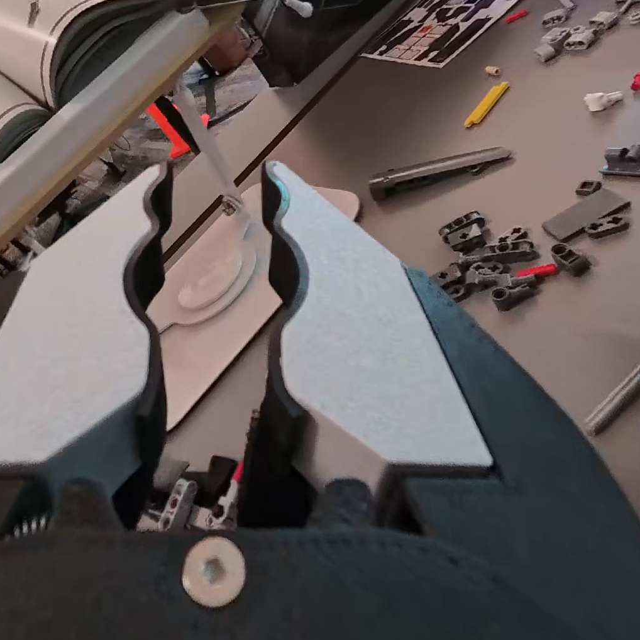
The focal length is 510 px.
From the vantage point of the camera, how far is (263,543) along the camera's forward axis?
0.186ft

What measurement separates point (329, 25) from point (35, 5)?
0.444 meters

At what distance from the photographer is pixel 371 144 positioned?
0.412 metres

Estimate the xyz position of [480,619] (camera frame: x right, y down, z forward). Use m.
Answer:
(0.013, 0.026, 0.056)

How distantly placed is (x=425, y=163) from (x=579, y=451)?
29.1cm

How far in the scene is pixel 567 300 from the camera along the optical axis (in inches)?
9.61

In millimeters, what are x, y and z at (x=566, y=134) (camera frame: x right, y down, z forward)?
(137, -108, 304)

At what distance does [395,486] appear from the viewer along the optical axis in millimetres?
70

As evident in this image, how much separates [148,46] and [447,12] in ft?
1.156

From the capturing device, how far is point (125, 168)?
3881 millimetres

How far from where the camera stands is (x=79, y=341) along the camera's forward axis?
0.246ft

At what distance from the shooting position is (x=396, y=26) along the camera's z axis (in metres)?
0.544

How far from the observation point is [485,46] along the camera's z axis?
1.352ft
